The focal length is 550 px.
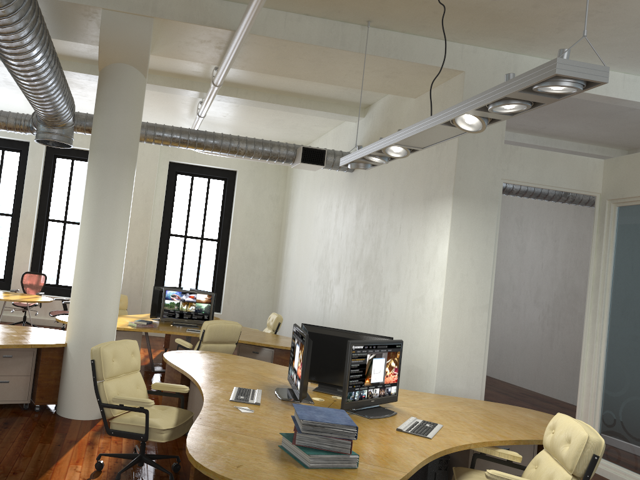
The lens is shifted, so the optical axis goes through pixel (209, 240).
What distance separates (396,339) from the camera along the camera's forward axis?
6834 millimetres

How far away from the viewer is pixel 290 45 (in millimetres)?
5892

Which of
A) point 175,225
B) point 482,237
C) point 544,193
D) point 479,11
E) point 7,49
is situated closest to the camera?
point 7,49

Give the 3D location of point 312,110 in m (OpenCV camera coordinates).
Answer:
(1.61, -2.02, 8.62)

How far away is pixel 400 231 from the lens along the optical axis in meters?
7.06

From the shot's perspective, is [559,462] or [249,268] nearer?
[559,462]

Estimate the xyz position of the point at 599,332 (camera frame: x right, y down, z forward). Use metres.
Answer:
(4.27, 1.01, 6.08)

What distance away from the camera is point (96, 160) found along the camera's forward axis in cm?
579

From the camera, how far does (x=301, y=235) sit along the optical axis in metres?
11.2

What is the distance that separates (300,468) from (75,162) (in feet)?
56.1

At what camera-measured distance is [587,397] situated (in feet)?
20.0

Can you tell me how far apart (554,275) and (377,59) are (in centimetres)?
717

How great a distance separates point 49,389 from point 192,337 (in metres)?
4.22

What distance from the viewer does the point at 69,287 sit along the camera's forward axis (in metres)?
12.4

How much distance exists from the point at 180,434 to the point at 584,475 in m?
2.63

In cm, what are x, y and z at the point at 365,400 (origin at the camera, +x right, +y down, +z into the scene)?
(118, 122, 419)

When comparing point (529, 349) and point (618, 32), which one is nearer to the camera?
point (618, 32)

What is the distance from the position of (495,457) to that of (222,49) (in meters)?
4.76

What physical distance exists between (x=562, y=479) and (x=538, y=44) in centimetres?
456

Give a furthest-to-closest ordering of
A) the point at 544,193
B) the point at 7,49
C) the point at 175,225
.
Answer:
the point at 175,225 → the point at 544,193 → the point at 7,49

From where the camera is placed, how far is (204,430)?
3.31 meters

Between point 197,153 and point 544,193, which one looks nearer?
point 544,193

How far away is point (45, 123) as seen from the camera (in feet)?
24.2
